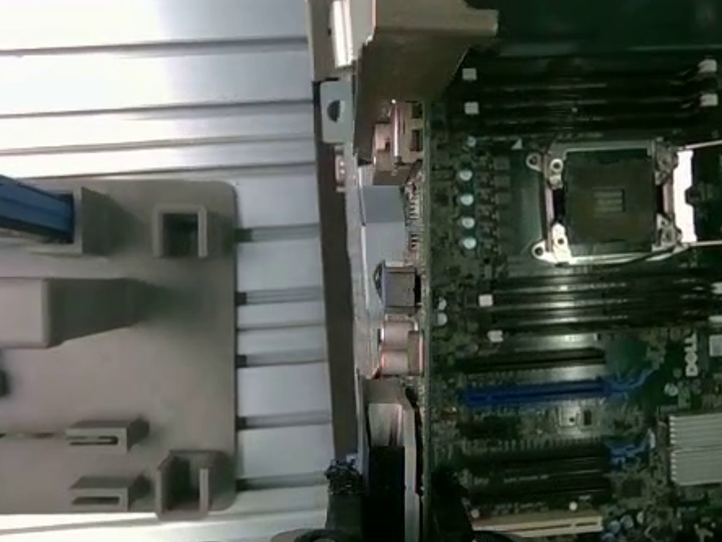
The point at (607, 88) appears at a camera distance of four hundred millimetres.
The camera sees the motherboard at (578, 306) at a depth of three hundred ninety-eight millimetres.
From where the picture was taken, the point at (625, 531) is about three hundred ninety-eight millimetres away.
